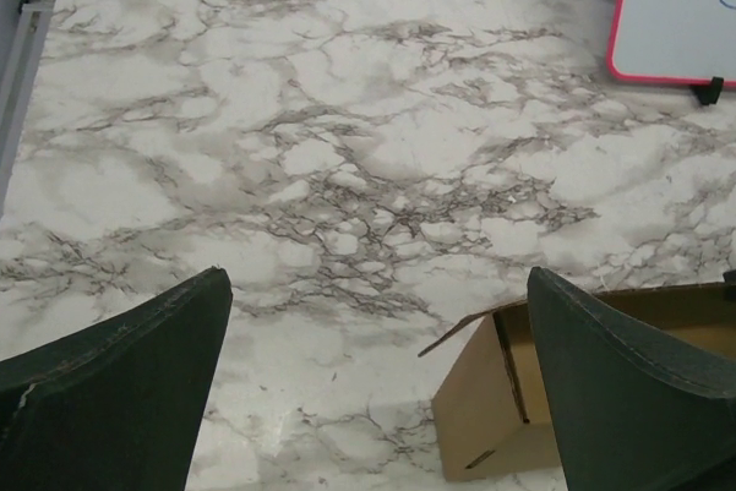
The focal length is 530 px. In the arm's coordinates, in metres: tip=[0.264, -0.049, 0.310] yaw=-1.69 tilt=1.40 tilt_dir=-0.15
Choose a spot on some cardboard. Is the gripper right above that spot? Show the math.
Cardboard: pixel (494, 423)
Where the gripper would land: (338, 431)
Error right in the picture ≈ 0.076 m
Error up in the picture ≈ -0.015 m
Picture right, in the arm's axes = (cos(yaw), sin(yaw)) = (cos(-1.69), sin(-1.69)) = (-0.119, -0.993)
Picture up, in the arm's axes = (-sin(yaw), cos(yaw)) = (0.993, -0.119)
Move = error right * picture right + error up * picture up = 0.076 * (-0.119, -0.993) + (-0.015) * (0.993, -0.119) = (-0.024, -0.074) m
New position = tip + move = (0.264, -0.049) + (-0.024, -0.074) = (0.240, -0.123) m
Length of the move = sqrt((-0.024)^2 + (-0.074)^2) = 0.078 m
Lined up (within 0.02 m)? 0.078 >= 0.02, so no
